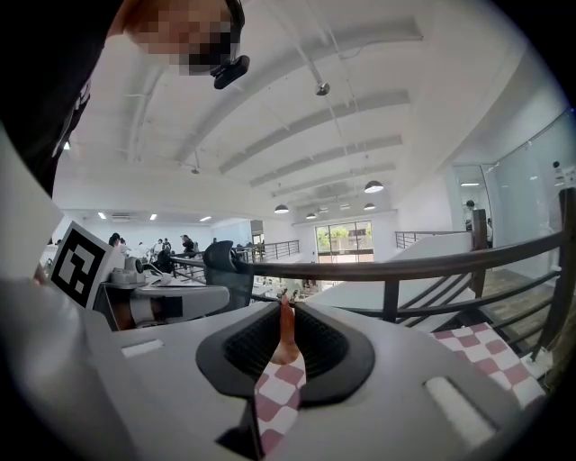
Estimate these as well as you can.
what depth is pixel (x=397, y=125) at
Looks like 234 centimetres.
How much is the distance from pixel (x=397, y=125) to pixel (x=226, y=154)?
~469 centimetres
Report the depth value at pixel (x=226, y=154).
Roughly 338 centimetres from the viewpoint.
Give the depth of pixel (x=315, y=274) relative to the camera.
61 centimetres or so.
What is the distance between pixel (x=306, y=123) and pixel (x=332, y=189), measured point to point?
About 342 centimetres apart.
